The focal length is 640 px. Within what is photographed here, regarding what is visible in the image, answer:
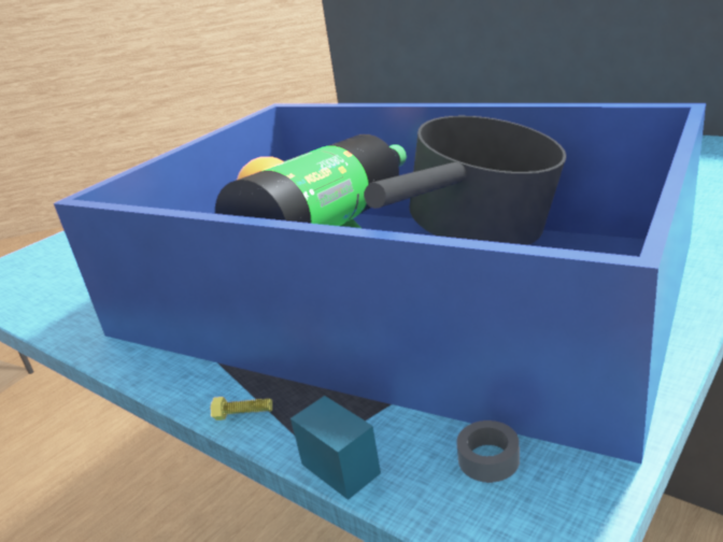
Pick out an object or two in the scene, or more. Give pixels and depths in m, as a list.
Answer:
- block (337, 446): 0.477 m
- bottle (314, 184): 0.647 m
- pot (477, 188): 0.673 m

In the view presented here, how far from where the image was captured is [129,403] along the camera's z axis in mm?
670

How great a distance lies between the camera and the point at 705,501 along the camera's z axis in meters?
1.45

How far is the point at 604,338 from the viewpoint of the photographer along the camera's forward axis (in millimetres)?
448

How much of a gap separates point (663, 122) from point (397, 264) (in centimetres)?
41.5

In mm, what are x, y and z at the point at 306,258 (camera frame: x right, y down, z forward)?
(-47, -11, 554)

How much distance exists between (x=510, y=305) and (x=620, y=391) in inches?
3.96

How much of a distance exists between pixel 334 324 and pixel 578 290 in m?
0.22

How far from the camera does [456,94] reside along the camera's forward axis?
4.537 ft

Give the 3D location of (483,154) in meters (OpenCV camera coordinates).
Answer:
(0.157, -0.150, 0.822)

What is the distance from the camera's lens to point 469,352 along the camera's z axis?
0.51 metres

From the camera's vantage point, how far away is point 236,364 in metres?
0.68

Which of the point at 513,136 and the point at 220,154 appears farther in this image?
the point at 220,154

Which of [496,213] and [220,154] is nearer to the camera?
[496,213]

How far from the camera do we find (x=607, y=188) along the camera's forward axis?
2.583ft

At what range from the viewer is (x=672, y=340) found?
2.002 feet

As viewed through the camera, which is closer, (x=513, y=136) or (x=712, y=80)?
(x=513, y=136)

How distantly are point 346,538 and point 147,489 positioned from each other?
0.60 m
